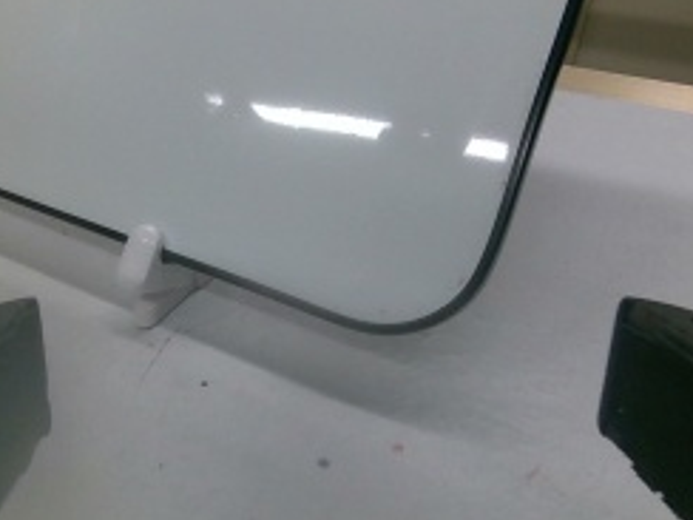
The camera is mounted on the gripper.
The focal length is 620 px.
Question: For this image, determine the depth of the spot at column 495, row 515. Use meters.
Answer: about 0.165 meters

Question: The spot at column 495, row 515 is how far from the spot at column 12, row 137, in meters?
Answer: about 0.210 meters

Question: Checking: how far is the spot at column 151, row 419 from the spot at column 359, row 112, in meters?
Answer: about 0.111 meters

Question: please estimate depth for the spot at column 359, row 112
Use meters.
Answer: about 0.185 meters

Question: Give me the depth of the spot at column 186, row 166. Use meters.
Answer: about 0.200 meters

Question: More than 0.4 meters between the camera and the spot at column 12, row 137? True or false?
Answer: false

